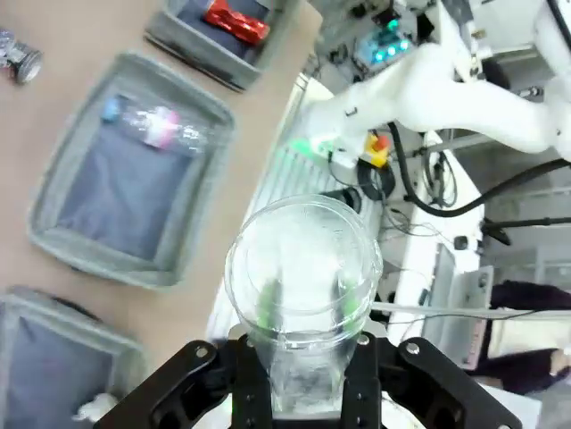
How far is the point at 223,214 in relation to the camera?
53.0cm

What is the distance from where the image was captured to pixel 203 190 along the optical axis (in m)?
0.440

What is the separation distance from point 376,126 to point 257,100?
11.70 inches

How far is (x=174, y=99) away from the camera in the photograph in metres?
0.460

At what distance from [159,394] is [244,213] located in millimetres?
479

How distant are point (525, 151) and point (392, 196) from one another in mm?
525

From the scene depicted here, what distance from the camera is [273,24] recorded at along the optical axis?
598mm

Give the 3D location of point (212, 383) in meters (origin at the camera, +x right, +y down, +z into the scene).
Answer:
(-0.026, 0.055, 0.098)

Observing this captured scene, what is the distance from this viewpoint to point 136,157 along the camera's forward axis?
1.447ft

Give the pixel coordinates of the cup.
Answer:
(303,286)

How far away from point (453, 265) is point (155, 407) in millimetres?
1187

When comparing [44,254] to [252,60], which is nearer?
[44,254]

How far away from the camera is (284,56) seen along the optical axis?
0.634 m

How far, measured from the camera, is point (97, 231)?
39.8cm

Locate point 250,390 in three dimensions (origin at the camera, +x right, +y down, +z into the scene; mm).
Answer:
(-12, 52, 91)

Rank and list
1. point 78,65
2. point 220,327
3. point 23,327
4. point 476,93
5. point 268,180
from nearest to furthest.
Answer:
point 23,327 < point 78,65 < point 476,93 < point 220,327 < point 268,180

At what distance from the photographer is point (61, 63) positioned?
367 millimetres

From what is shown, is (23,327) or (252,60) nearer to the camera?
(23,327)
